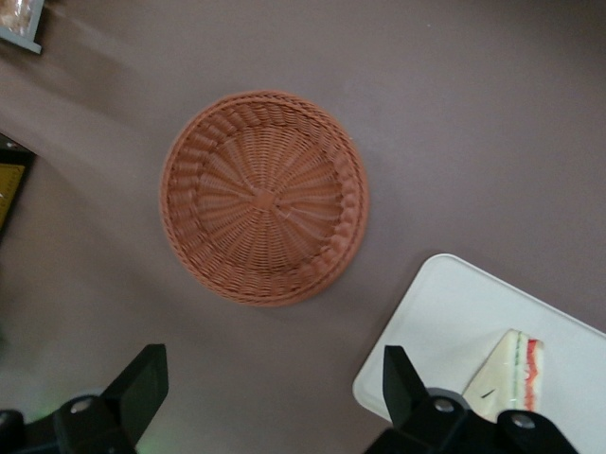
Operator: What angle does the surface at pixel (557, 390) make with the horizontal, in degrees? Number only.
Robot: 1
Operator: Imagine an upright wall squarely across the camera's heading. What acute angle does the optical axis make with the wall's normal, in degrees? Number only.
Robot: 80
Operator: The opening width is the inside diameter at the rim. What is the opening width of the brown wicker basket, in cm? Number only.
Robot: 27.4
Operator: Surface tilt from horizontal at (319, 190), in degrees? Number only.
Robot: 2
